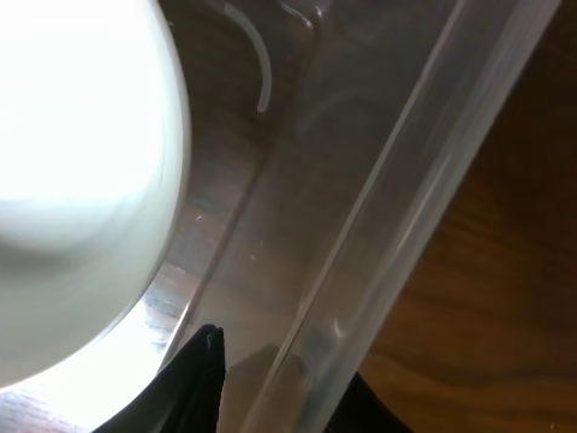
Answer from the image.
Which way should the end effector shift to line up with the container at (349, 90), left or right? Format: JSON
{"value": "right"}
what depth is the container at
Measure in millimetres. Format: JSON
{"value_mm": 148}
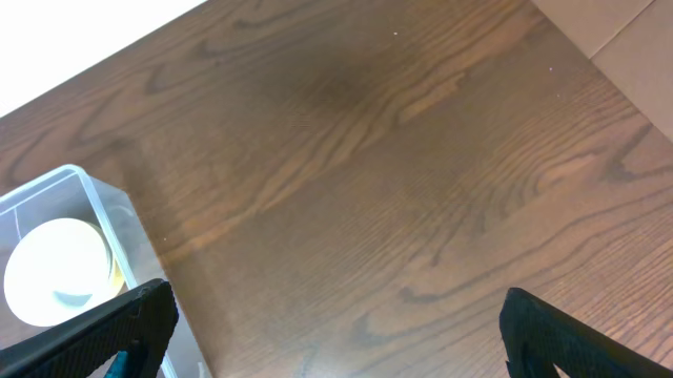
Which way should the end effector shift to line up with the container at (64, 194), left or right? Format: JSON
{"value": "left"}
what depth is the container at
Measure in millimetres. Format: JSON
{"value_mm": 406}
